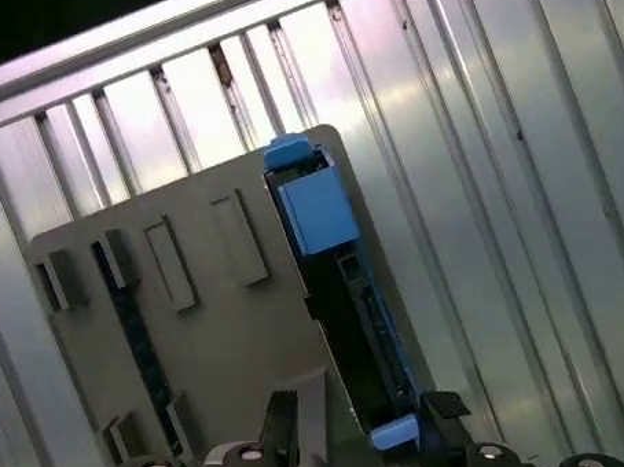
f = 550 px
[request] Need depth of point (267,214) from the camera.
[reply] Roughly 13.3 inches
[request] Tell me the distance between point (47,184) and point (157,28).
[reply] Roughly 4.8 inches
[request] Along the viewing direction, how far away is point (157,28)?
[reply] Roughly 13.5 inches
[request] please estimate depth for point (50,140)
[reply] Roughly 13.9 inches
